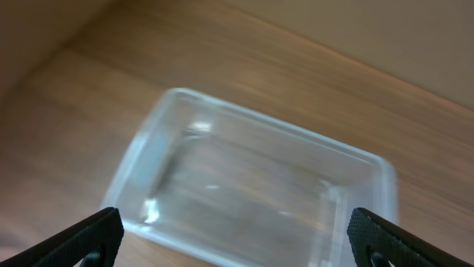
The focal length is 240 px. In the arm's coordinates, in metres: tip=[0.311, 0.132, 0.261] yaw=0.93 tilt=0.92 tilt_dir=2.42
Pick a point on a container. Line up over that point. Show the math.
Container: pixel (238, 188)
Spot straight below the gripper: (215, 242)
Error right in the picture ≈ 0.032 m
Error up in the picture ≈ 0.078 m
Picture right, in the arm's axes = (cos(yaw), sin(yaw)) = (cos(0.93), sin(0.93)) = (0.598, 0.802)
Picture up, in the arm's axes = (-sin(yaw), cos(yaw)) = (-0.802, 0.598)
Move = error right * picture right + error up * picture up = 0.032 * (0.598, 0.802) + 0.078 * (-0.802, 0.598) = (-0.043, 0.072) m
Goal = tip + move = (0.311, 0.132) + (-0.043, 0.072) = (0.268, 0.204) m
Distance to move = sqrt((-0.043)^2 + 0.072^2) = 0.084 m
Lined up before the move (within 0.02 m)? 0.084 >= 0.02, so no
